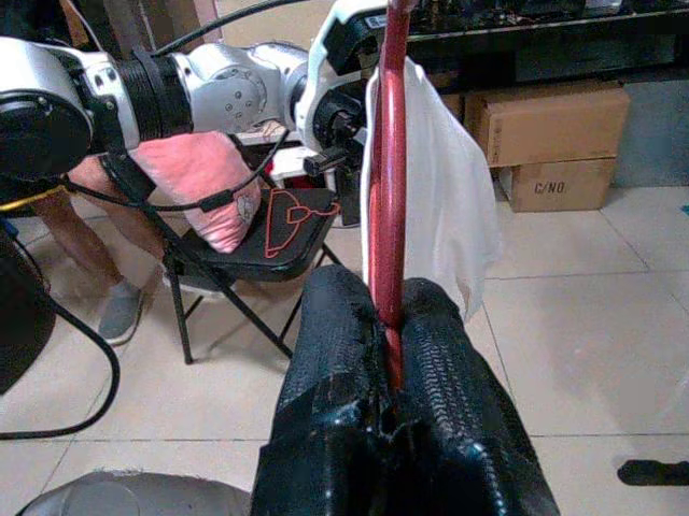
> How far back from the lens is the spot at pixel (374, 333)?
7.2 cm
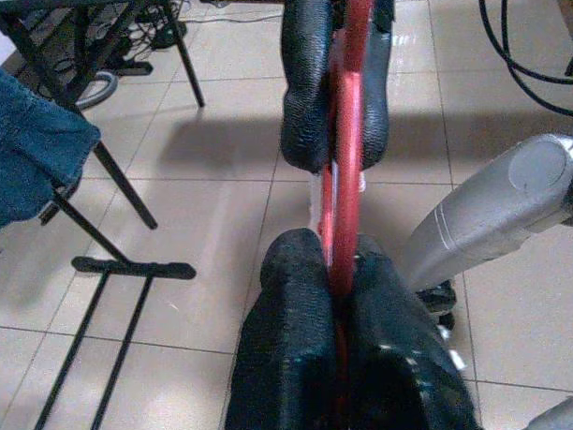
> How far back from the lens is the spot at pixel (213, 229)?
112.3 cm
